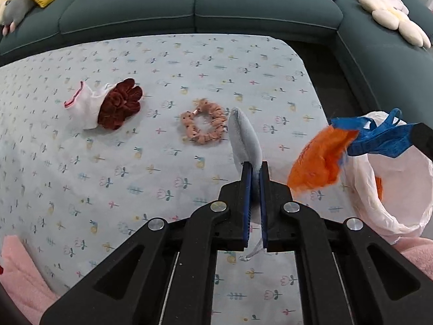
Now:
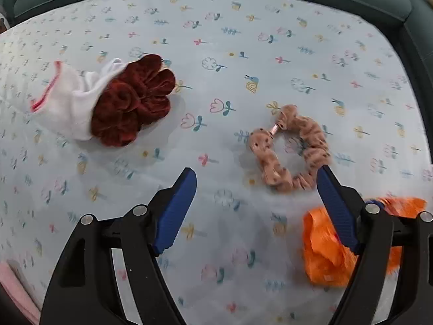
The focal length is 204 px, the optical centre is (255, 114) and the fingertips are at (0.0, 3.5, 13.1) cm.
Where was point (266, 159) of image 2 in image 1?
[188, 124]
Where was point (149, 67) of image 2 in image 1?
[128, 84]
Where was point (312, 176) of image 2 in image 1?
[216, 132]
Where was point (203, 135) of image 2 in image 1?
[158, 119]
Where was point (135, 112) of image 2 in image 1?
[122, 109]
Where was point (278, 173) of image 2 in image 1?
[196, 132]
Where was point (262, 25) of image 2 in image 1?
[192, 56]
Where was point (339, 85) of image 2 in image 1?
[241, 84]
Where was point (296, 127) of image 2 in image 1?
[206, 109]
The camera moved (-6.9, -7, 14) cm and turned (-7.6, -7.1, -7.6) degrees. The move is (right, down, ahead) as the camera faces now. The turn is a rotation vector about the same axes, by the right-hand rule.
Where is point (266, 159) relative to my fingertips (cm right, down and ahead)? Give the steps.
Same point in image 1: (188, 124)
Lens distortion: small
Corrected for the turn = (188, 124) rotated by (7.6, 7.1, 7.6) degrees = (216, 90)
Parallax in y = 90 - 159 = -69 px
Pixels from centre = 90 - 114 = -24 px
Depth = (focal length · move down - pixels from centre · move ahead) / parallax = (204 · (-7) - (-24) · 14) / (-69) = (-1428 - (-336)) / (-69) = -1092 / (-69) = 15.8 cm
Right of the camera = (x - centre x) · depth / focal length = (266 - 255) · 15.8 / 204 = 0.9 cm
Down from the camera = (y - centre y) · depth / focal length = (159 - 114) · 15.8 / 204 = 3.5 cm
From the fingertips = (right, down, depth) - fingertips = (0.9, 3.5, 15.8) - (0.0, 3.5, 13.1) = (0.9, 0.0, 2.7) cm
Would the fingertips close on that exact spot? no
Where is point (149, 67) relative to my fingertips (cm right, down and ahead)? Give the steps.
Same point in image 1: (128, 84)
Lens distortion: too large to triangulate
Estimated depth ≈ 14.6 cm
Right of the camera ≈ -8.6 cm
Down from the camera ≈ -3.9 cm
From the fingertips = (right, down, depth) - fingertips = (-8.6, -3.9, 14.6) - (0.0, 3.5, 13.1) = (-8.6, -7.4, 1.5) cm
Would the fingertips close on that exact spot? no
